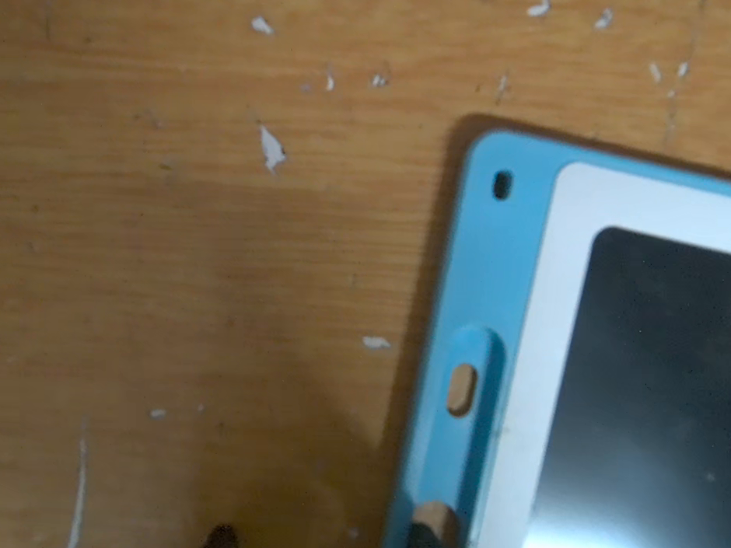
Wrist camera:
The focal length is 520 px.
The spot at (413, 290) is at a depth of 3.8in.
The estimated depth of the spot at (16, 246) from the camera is 3.4in.
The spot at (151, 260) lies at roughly 3.5in from the camera.
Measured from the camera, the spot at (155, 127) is 3.5in away.
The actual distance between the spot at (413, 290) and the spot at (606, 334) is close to 1.3in.
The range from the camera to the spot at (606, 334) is 3.8in.
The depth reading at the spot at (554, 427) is 3.9in.
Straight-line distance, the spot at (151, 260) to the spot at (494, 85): 2.7in.
